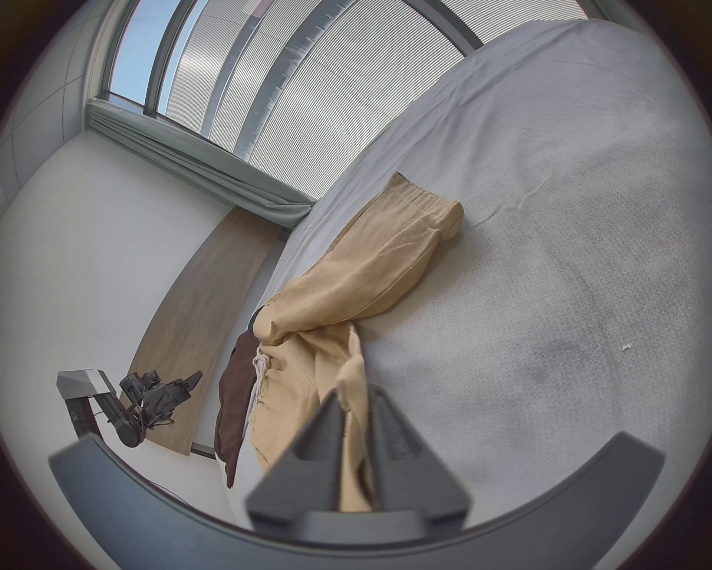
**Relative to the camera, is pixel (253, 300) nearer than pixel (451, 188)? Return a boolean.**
false

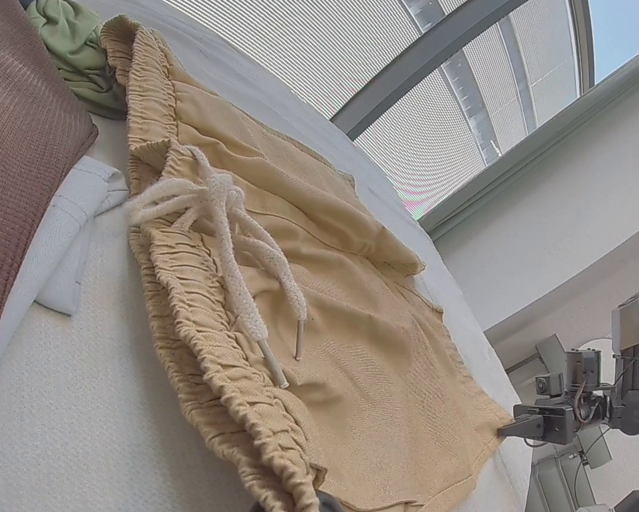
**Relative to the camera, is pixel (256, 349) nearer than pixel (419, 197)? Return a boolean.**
true

